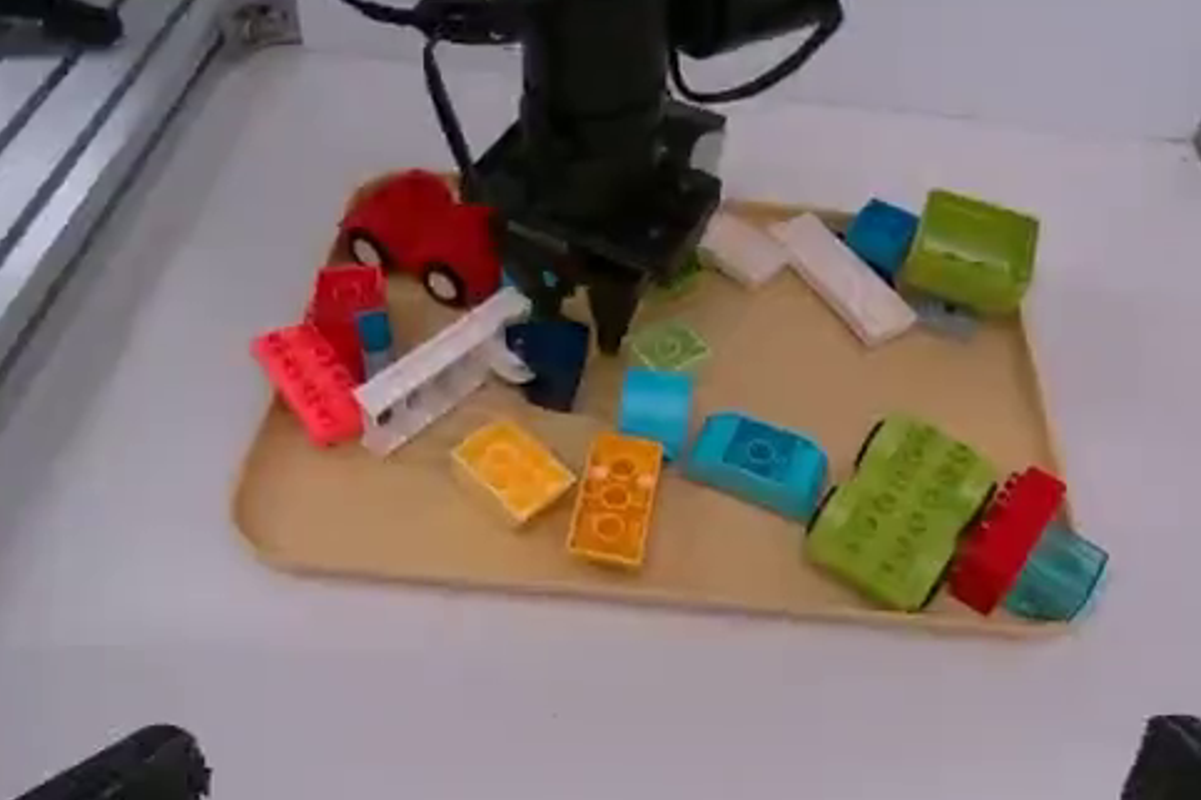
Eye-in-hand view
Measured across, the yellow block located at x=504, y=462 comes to 3.3 cm.
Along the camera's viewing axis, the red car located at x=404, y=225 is 51.3 cm out.
